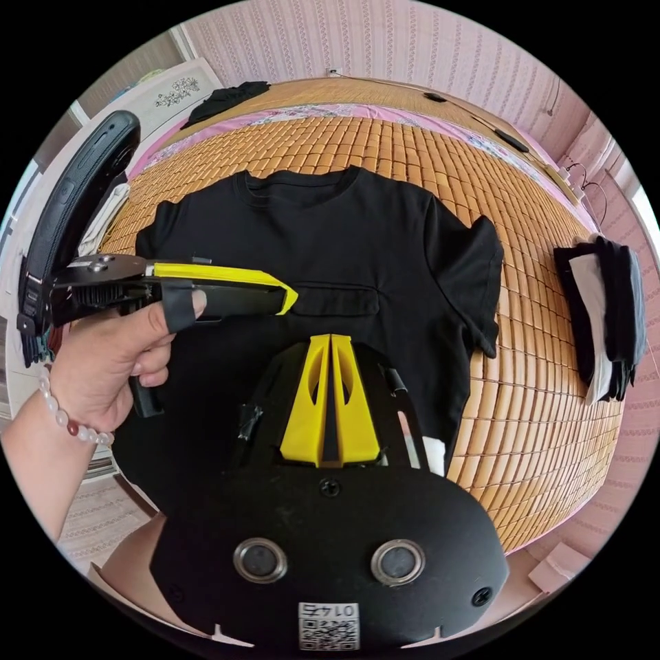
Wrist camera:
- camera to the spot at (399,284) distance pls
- Roughly 17.1 centimeters.
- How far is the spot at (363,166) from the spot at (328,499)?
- Roughly 35.0 centimeters.
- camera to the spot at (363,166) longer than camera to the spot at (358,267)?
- Yes.
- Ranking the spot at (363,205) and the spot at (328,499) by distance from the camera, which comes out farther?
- The spot at (363,205).
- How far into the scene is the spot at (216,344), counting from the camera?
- Roughly 17.8 centimeters.
